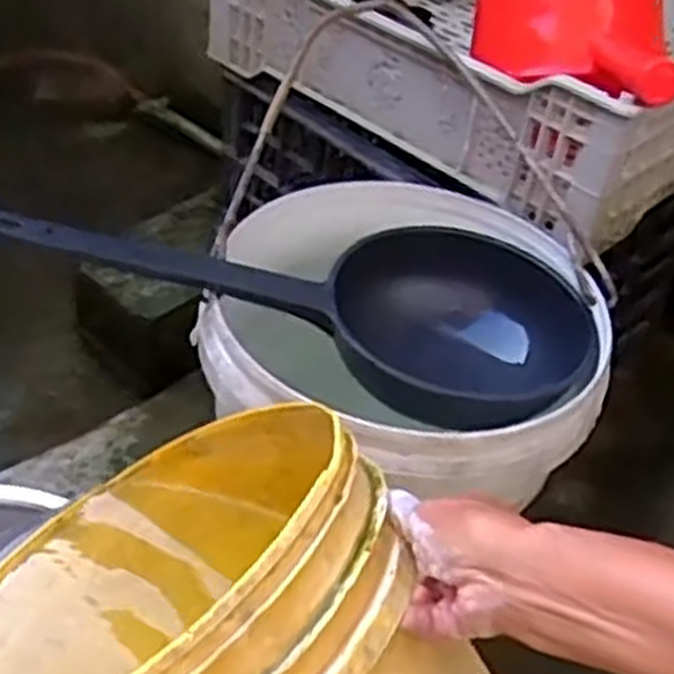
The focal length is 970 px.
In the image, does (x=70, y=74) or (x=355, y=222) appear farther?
(x=70, y=74)

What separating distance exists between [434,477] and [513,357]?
0.174 m

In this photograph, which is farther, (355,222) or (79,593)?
(355,222)

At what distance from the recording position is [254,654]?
0.428m

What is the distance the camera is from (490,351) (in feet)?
2.595

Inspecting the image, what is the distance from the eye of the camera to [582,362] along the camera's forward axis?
73.1 cm

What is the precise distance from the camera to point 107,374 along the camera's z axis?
1.413 meters

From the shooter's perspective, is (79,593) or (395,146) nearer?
(79,593)

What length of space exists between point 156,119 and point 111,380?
60.3 cm

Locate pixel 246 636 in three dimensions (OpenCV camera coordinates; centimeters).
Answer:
(-4.1, 13.4, 42.6)

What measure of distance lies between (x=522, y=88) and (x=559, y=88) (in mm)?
37

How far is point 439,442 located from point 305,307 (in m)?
0.157

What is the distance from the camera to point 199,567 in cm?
69.7

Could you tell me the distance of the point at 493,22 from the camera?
93.6 cm

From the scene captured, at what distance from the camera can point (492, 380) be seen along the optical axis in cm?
77.0

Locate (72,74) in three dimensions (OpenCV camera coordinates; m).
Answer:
(-0.520, -0.513, 1.905)

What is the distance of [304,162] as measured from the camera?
3.745ft

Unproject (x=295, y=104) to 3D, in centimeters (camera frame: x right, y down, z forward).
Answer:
(-4.6, -25.3, 106.6)

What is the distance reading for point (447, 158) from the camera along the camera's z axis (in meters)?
0.962

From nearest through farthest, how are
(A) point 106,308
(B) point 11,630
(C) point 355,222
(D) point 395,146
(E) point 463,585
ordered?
(E) point 463,585
(B) point 11,630
(C) point 355,222
(D) point 395,146
(A) point 106,308

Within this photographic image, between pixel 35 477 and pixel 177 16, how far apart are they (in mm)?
1057

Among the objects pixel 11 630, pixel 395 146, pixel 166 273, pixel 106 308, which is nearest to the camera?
pixel 11 630

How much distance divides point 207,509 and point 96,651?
0.398ft
